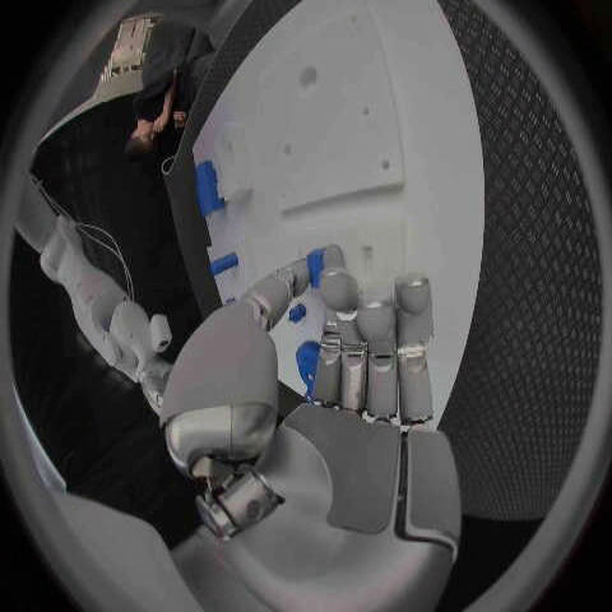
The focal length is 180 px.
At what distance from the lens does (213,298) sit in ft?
1.361

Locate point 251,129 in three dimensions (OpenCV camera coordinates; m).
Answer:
(-0.059, -0.148, 0.140)

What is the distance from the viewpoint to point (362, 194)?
11.1 centimetres

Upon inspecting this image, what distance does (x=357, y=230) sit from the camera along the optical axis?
115 mm

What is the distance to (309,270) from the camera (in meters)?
0.133

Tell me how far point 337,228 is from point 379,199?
0.035 m

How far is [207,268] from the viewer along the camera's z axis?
14.82 inches

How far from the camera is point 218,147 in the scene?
16.7cm

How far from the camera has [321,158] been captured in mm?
111

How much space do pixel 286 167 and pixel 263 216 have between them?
60 mm

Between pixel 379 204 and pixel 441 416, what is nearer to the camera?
pixel 379 204

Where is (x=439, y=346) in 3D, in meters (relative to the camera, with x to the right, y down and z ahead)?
(0.101, 0.025, 0.112)

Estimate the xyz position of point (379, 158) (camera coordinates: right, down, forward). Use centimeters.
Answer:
(4.4, -7.3, 8.8)

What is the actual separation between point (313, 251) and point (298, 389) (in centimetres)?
20.5

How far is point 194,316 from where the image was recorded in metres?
0.580

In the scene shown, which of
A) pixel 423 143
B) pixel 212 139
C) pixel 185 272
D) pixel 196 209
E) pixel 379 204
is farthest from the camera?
pixel 185 272

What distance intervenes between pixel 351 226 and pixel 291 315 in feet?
0.324

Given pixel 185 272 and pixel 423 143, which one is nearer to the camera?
pixel 423 143

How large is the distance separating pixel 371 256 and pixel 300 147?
0.090 m

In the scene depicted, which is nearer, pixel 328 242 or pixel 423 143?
pixel 423 143

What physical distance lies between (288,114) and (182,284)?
2.016 ft

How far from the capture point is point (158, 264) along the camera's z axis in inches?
18.21

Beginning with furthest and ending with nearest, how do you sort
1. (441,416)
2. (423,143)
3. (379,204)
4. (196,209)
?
(196,209)
(441,416)
(379,204)
(423,143)
